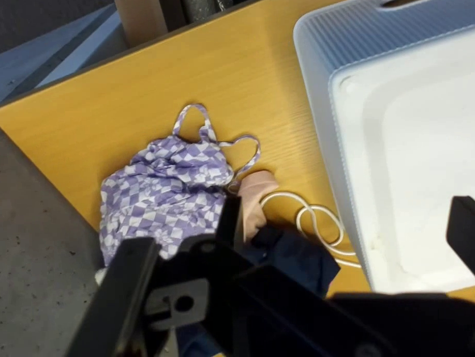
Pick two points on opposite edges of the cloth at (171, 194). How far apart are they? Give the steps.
Real size ≈ 23.8 cm
Endpoints: (103, 256), (229, 142)
Size in the image = sqrt((229 - 103)^2 + (256 - 142)^2) = 170 px
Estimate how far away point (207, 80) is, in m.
0.477
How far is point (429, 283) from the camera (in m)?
0.503
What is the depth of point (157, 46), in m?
0.450
